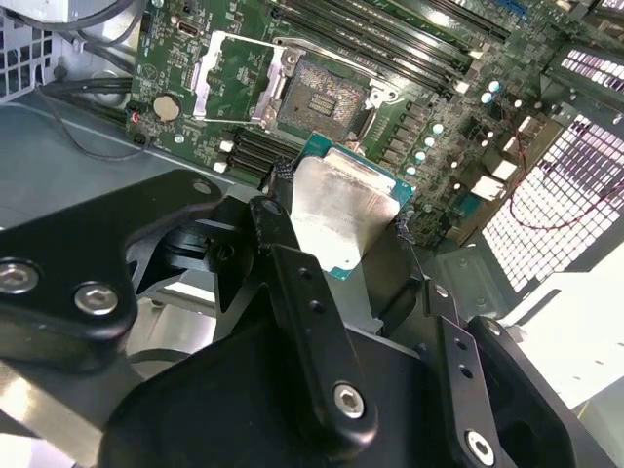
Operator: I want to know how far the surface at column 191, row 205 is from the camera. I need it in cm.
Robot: It's 9.5 cm away.
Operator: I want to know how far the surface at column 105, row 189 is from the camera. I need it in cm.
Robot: It's about 26.8 cm away.
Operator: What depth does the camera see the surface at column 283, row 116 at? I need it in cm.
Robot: I'd estimate 30.7 cm.
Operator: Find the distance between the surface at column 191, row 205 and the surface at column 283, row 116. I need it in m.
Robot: Close to 0.229 m.
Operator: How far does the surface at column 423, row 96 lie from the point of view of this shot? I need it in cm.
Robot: Its depth is about 29.9 cm.
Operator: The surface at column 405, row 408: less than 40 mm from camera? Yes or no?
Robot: No
